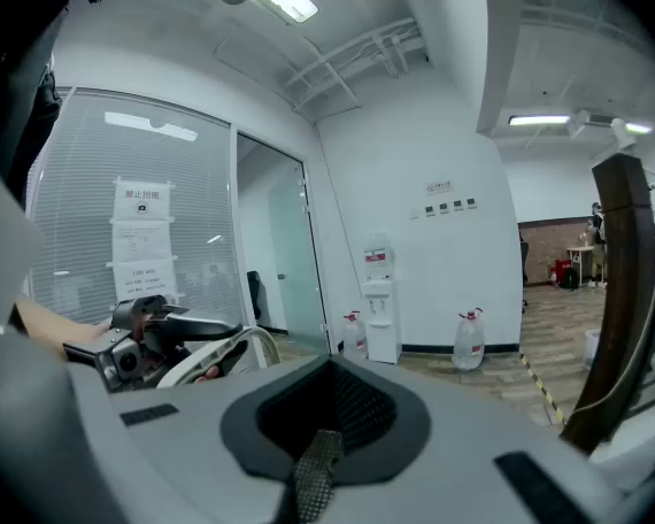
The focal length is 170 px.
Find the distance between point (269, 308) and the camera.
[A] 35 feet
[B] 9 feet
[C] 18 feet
[B]
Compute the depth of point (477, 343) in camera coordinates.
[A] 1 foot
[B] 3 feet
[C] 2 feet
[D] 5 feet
[B]
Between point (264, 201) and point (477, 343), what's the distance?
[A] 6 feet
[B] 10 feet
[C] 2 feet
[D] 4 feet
[B]
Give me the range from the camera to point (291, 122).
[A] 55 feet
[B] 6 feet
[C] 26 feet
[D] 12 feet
[B]
